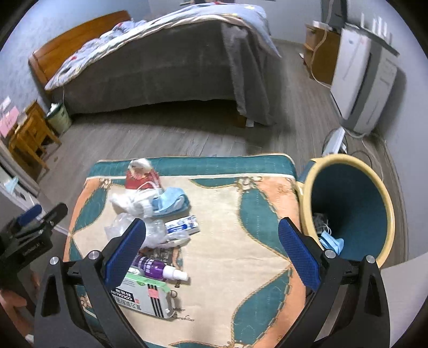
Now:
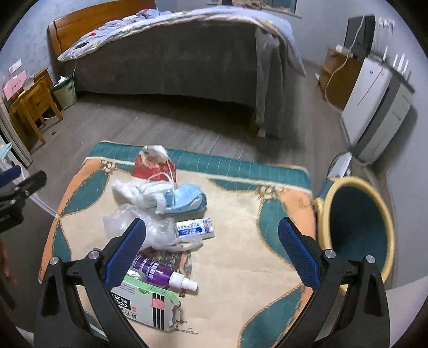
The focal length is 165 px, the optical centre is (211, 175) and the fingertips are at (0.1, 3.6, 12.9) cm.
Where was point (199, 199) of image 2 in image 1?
[180, 200]
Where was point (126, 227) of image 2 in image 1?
[125, 229]
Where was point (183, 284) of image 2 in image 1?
[174, 275]
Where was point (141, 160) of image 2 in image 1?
[131, 173]
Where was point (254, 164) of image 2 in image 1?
[231, 158]
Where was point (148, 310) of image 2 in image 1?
[147, 300]
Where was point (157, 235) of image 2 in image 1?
[149, 236]
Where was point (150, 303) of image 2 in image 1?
[147, 293]
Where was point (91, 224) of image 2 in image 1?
[98, 235]
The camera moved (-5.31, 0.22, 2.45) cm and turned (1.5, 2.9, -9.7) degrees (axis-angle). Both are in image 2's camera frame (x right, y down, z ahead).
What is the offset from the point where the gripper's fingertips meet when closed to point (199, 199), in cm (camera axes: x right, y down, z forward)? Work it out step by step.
In image 1: (180, 200)
Lens distortion: small
Without the rotation = (180, 200) rotated by (-1.5, -2.9, 9.7) degrees = (167, 198)
Disparity in x = 167 - 199 = -32 px
Pixels from centre = 167 - 211 = -44 px
Depth = (focal length * move right - pixels from centre * move ahead) / disparity = (165 * (-5.31) - (-44) * 2.45) / (-32) = (-876.15 - (-107.8)) / (-32) = -768.35 / (-32) = 24.0 cm
Right of the camera ≈ -1.9 cm
Down from the camera ≈ 3.6 cm
Offset = (right, down, depth) - fingertips = (-1.9, 3.6, 24.0) - (0.1, 3.6, 12.9) = (-2.0, 0.0, 11.1) cm
Between the fingers? no
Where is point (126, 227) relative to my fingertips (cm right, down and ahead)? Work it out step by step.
In image 1: (125, 229)
Lens distortion: too large to triangulate
Estimated depth ≈ 20.0 cm
Right of the camera ≈ -11.9 cm
Down from the camera ≈ 7.3 cm
Offset = (right, down, depth) - fingertips = (-11.9, 7.3, 20.0) - (0.1, 3.6, 12.9) = (-12.0, 3.7, 7.1) cm
Between the fingers? no
